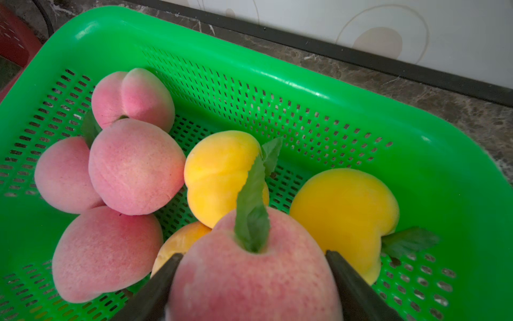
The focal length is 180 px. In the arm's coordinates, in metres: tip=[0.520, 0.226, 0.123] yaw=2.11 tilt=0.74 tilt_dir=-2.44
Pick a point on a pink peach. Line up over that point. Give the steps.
Pink peach: at (250, 286)
Where the gripper would land: (256, 261)
Offset right in the image: about 0.004 m
Offset up in the image: about 0.002 m
Image right, in the arm's axes = (cos(yaw), sin(yaw)) = (cos(2.11), sin(2.11)) = (-0.513, 0.858)
Image up, in the arm's axes = (-sin(yaw), cos(yaw)) = (-0.858, -0.513)
Move = offset right * image right + offset up * image up = 0.004 * (-0.513, 0.858) + 0.002 * (-0.858, -0.513) = (-0.004, 0.002) m
Target = tip + move = (0.520, 0.226) + (-0.004, 0.002) = (0.516, 0.228) m
Distance to move = sqrt((-0.004)^2 + 0.002^2) = 0.004 m
Lined up before the move (within 0.02 m)? 0.004 < 0.02, so yes
